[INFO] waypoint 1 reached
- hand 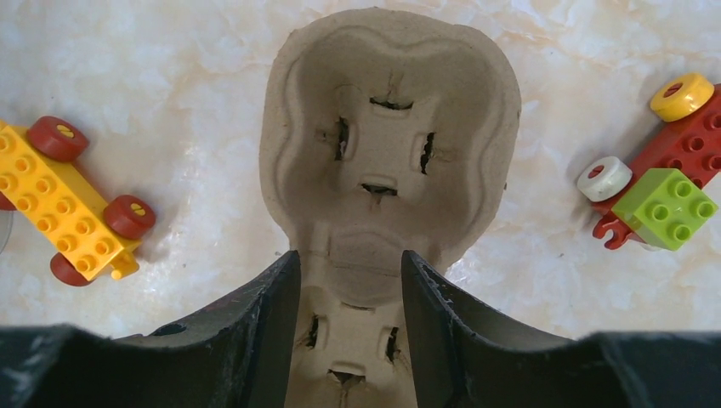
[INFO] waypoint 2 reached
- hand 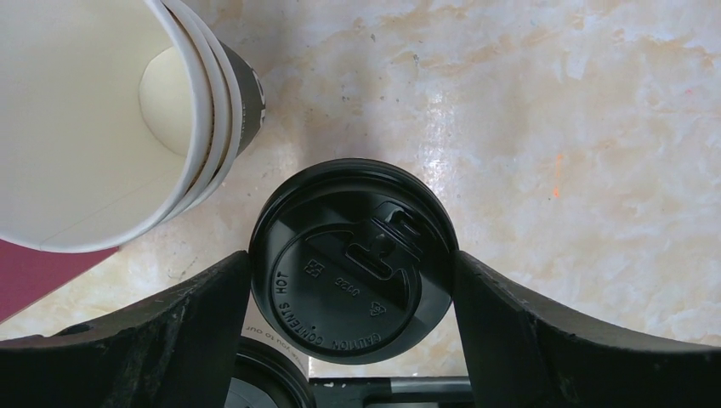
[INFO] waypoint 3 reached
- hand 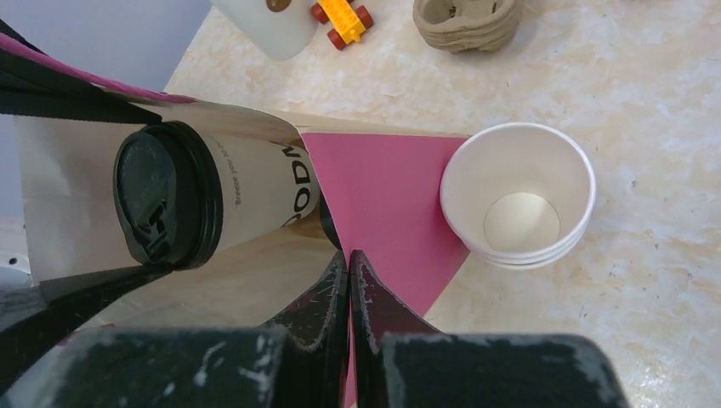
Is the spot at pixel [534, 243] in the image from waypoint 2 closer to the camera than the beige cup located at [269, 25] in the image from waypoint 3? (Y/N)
Y
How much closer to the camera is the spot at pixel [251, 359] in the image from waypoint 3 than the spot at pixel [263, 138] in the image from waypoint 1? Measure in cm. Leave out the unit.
12.8
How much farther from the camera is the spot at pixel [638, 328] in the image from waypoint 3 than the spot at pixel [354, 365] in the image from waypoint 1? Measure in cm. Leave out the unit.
7.8
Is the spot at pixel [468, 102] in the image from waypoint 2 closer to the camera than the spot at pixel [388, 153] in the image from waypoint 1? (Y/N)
N
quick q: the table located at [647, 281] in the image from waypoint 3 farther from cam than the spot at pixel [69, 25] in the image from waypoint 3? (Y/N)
N
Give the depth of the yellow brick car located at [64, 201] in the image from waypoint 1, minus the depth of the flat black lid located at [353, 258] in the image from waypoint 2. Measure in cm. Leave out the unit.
7.4
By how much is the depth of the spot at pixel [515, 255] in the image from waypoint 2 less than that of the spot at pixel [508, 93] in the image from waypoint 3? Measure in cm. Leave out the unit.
11.6
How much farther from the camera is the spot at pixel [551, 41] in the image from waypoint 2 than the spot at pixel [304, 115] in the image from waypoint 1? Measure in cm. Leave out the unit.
7.5
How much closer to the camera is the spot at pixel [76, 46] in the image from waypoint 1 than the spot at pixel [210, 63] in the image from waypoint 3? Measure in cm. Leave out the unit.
41.0
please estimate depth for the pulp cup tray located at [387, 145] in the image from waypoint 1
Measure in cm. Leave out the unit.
19.4
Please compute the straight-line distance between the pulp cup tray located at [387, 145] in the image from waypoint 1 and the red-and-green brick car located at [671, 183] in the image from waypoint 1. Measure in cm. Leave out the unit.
14.9
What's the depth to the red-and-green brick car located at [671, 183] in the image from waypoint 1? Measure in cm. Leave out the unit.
19.0
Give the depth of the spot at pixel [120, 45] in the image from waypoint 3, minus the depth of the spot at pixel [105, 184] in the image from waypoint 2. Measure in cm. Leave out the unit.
50.4
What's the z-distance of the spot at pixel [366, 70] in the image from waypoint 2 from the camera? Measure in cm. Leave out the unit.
23.6
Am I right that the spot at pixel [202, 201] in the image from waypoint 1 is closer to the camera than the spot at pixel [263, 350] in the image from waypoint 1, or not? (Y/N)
N
